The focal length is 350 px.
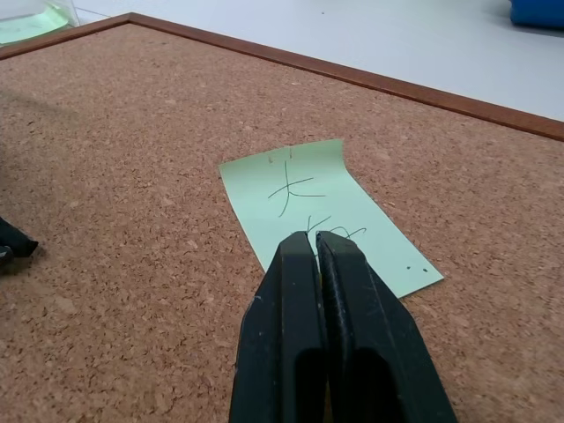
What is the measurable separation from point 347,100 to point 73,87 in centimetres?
16.1

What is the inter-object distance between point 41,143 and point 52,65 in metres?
0.101

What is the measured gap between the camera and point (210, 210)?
129 millimetres

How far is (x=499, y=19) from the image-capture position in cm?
33.8

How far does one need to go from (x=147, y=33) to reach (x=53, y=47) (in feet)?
0.228

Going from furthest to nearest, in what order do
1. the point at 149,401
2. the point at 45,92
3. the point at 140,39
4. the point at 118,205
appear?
1. the point at 140,39
2. the point at 45,92
3. the point at 118,205
4. the point at 149,401

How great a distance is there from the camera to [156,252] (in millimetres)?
114

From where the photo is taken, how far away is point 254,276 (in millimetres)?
107

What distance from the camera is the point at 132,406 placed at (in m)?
0.080

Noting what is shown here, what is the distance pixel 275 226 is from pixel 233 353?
47 mm

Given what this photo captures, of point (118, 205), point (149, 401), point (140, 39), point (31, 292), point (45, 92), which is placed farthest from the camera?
point (140, 39)

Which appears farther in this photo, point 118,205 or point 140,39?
point 140,39

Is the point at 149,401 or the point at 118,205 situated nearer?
the point at 149,401

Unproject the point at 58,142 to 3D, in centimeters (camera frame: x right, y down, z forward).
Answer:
(-10.3, -3.3, 16.1)

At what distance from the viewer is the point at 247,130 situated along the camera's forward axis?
0.169 m

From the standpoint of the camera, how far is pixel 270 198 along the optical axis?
0.436ft

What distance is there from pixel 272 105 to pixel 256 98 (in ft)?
0.040

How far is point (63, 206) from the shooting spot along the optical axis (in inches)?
5.11

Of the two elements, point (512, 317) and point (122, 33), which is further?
point (122, 33)

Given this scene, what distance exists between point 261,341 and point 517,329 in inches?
3.08

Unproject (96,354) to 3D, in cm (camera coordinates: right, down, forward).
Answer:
(-4.7, 3.7, 8.9)

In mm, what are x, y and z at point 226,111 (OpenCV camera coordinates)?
(-27, -53, 183)

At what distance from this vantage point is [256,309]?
0.228 ft
